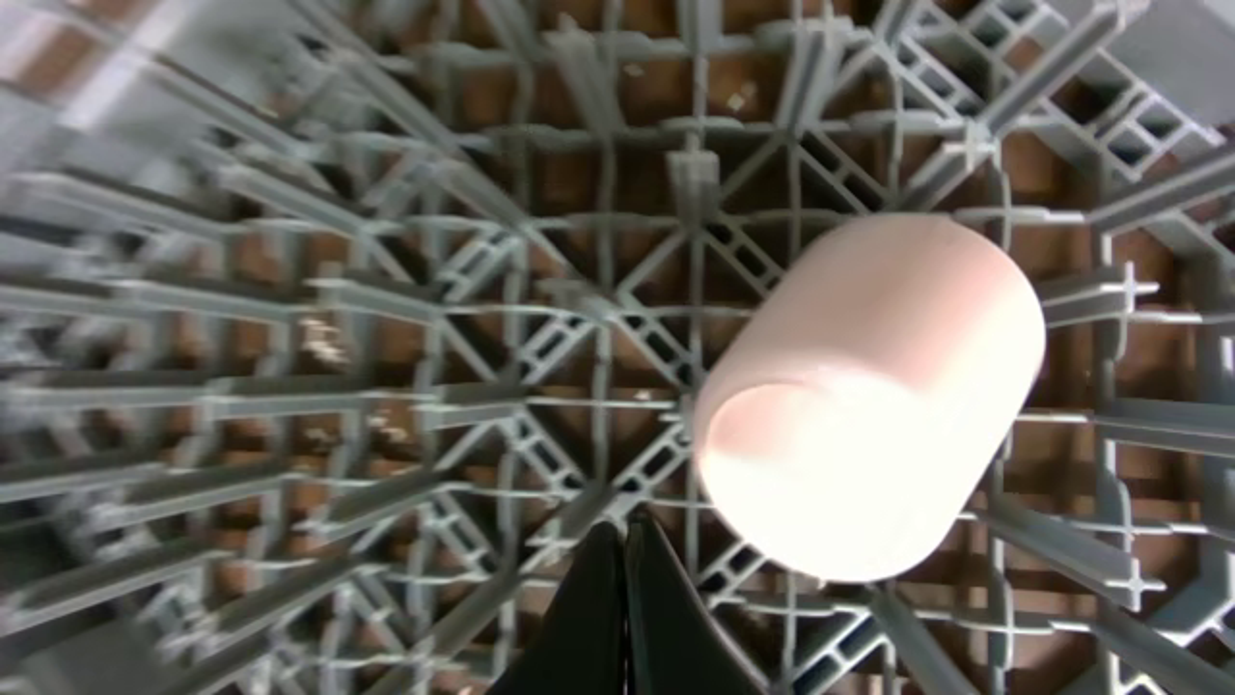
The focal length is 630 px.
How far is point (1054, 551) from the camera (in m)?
0.179
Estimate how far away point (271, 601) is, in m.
0.254
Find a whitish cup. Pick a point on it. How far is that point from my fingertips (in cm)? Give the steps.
Where the fingertips would meet: pixel (610, 575), depth ≈ 9.5 cm
Whitish cup: pixel (878, 394), depth ≈ 14.3 cm
Forward = object depth − fingertip depth = 14.3 − 9.5 = 4.8 cm
Right of the fingertips ≈ 6.1 cm
Down from the fingertips ≈ -2.3 cm
Total distance = √(forward² + right² + down²) = √(4.8² + 6.1² + (-2.3)²) = 8.1 cm
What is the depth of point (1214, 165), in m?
0.174
